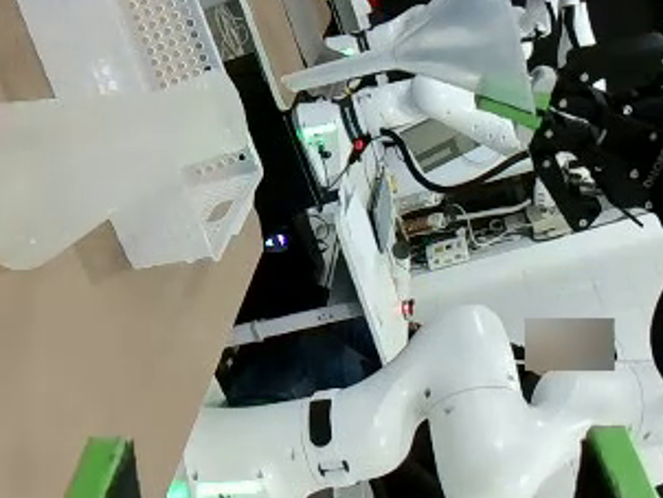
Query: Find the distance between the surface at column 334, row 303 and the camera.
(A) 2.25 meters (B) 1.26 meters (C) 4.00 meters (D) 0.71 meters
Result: A
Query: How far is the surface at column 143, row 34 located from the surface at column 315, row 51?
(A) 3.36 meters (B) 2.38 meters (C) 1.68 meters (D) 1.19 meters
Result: C
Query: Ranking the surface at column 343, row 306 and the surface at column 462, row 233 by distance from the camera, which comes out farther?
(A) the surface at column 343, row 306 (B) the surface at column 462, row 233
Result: B
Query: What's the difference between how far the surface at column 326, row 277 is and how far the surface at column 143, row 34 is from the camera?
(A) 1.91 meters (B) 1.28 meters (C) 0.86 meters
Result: A
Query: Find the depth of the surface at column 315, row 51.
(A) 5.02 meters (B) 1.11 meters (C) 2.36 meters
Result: C
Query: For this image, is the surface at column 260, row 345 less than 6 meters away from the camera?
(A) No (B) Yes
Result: B
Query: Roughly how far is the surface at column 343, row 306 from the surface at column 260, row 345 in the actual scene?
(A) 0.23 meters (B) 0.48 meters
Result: B
